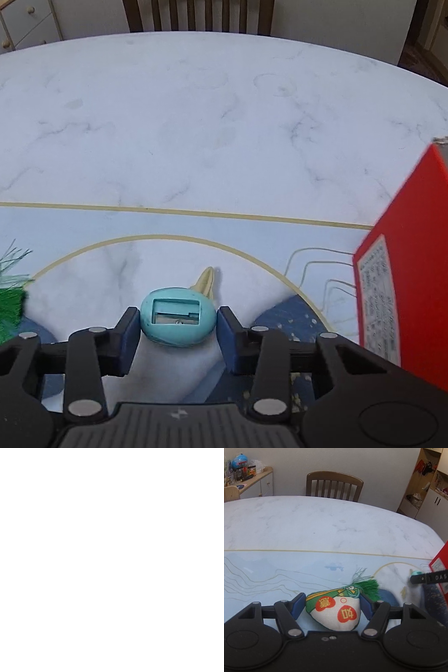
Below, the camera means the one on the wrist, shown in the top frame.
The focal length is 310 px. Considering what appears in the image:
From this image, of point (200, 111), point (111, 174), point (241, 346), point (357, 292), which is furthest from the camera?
point (200, 111)

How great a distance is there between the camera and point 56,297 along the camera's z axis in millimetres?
181

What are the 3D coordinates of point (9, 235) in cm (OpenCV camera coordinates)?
(-16.4, 0.7, 20.3)

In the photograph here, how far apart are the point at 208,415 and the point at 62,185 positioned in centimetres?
22.9

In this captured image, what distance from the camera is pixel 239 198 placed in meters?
0.229

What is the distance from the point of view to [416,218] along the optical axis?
0.130 metres

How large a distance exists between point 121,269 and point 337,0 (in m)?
1.122

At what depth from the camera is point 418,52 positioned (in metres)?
2.163

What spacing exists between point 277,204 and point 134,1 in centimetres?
87.5

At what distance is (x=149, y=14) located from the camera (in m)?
0.820

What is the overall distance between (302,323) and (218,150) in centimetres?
14.9

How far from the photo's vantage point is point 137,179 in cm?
23.5

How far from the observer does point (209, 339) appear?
17.5cm

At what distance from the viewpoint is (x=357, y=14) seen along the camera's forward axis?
865 millimetres

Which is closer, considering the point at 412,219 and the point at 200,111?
the point at 412,219

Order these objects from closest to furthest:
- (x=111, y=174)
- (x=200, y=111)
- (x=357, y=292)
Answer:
(x=357, y=292) < (x=111, y=174) < (x=200, y=111)

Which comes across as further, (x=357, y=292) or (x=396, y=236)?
(x=357, y=292)

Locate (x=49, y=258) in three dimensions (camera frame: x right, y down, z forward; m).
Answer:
(-0.122, 0.023, 0.196)

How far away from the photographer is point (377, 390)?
0.059 metres

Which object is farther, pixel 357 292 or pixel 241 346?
pixel 357 292

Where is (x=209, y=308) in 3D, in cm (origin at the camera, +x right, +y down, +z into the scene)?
(-0.6, 3.9, 14.4)

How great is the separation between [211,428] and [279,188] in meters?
0.203

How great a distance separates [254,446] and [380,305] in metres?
0.140
